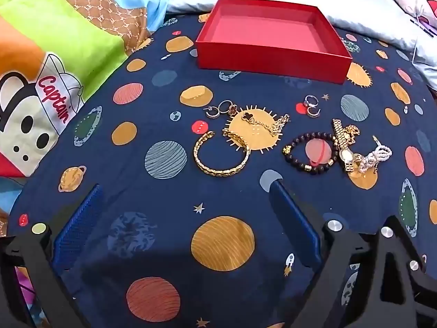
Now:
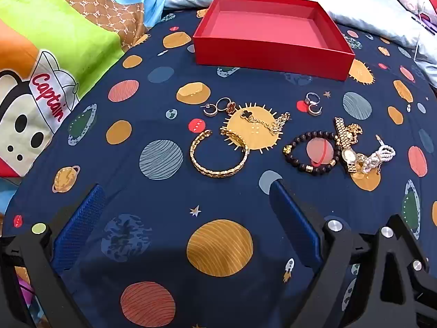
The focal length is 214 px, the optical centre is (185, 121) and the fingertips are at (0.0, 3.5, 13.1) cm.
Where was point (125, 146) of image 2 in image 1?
[130, 147]
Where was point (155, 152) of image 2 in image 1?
[160, 152]
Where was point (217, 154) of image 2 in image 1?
[220, 154]
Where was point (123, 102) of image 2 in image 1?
[127, 104]
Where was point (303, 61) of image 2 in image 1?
[303, 64]
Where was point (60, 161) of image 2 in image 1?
[66, 161]
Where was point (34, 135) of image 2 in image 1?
[39, 136]
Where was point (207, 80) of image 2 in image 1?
[210, 83]
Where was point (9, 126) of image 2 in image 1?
[15, 127]
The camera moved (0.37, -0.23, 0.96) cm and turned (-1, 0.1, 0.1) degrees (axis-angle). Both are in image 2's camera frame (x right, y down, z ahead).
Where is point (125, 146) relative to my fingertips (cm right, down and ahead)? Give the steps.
Match in image 1: (130, 147)
Lens distortion: small
With the camera's turn undone = (130, 147) rotated by (1, -0.1, -0.1) degrees = (130, 143)
Parallax in x = 130 − 125 = 5 px, too small to triangulate
Estimated depth ≈ 24.1 cm
Right of the camera ≈ -7.0 cm
Down from the camera ≈ 2.9 cm
From the fingertips = (right, down, depth) − fingertips = (-7.0, 2.9, 24.1) − (0.0, 3.5, 13.1) = (-7.0, -0.6, 11.0) cm
Would the fingertips close on that exact spot? no
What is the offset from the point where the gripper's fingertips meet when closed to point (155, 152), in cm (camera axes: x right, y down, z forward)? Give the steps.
Match in image 1: (160, 152)
Lens distortion: small
With the camera's turn undone = (160, 152) rotated by (1, -0.1, -0.1) degrees = (160, 148)
Parallax in x = 160 − 155 = 5 px, too small to triangulate
Estimated depth ≈ 23.0 cm
Right of the camera = (x − centre x) × depth ÷ focal length = (155 − 185) × 23.0 ÷ 214 = -3.2 cm
Down from the camera = (y − centre y) × depth ÷ focal length = (152 − 121) × 23.0 ÷ 214 = 3.3 cm
From the fingertips = (right, down, depth) − fingertips = (-3.2, 3.3, 23.0) − (0.0, 3.5, 13.1) = (-3.2, -0.2, 9.9) cm
Would the fingertips close on that exact spot? no
